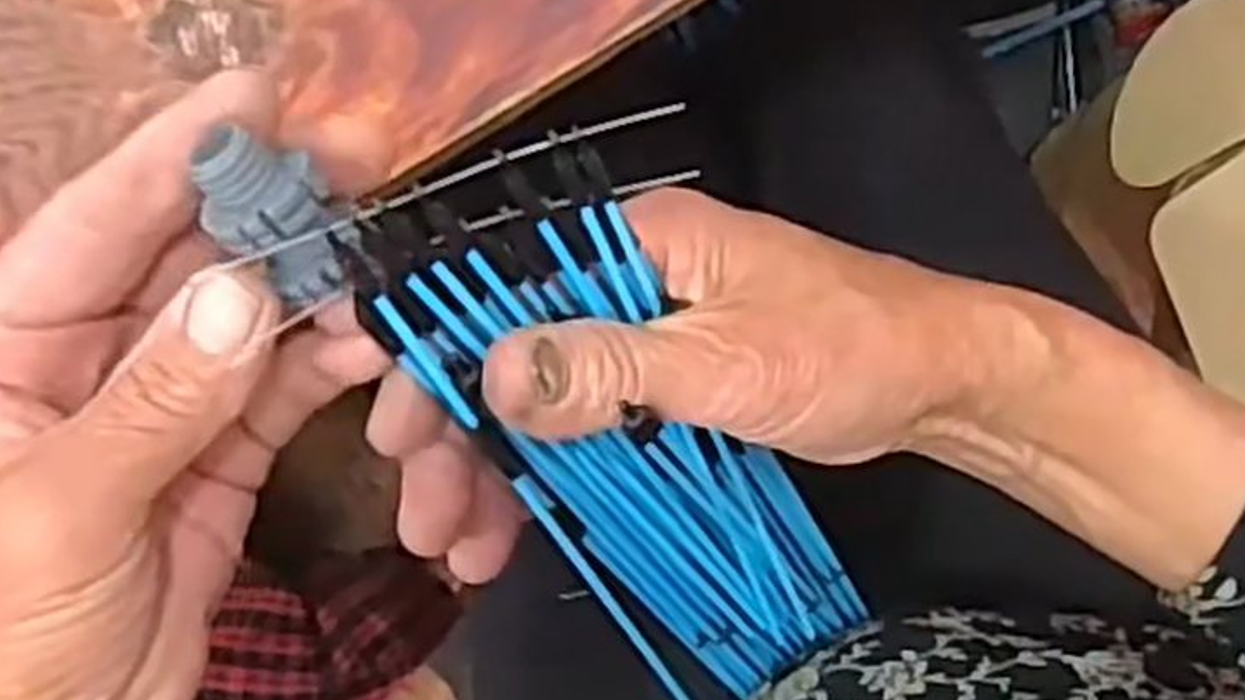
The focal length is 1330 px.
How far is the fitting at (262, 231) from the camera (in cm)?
26.2
